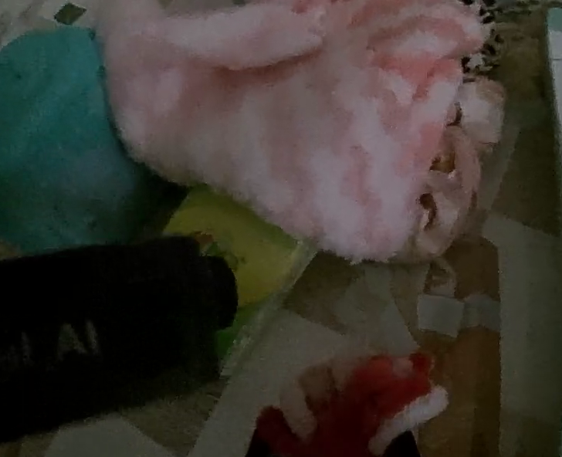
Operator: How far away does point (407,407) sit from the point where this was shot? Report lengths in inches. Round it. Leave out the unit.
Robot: 4
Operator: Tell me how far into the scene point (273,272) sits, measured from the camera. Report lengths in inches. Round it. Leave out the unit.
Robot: 6
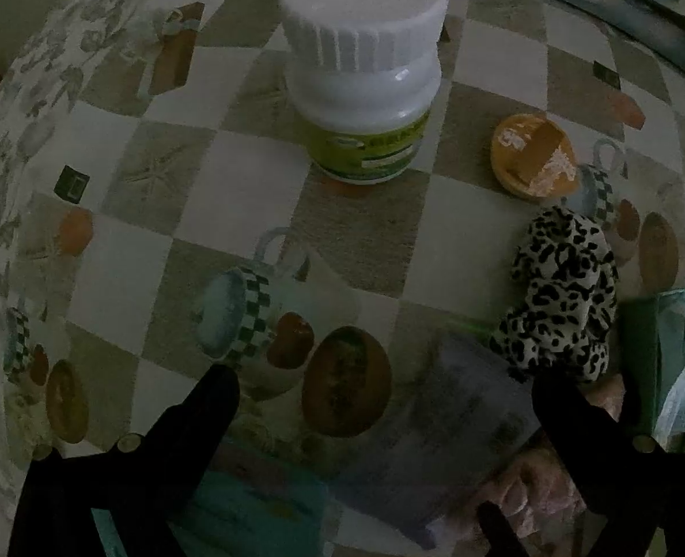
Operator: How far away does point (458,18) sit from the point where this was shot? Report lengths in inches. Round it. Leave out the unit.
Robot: 7
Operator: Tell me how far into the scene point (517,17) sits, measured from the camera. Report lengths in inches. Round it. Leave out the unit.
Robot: 7
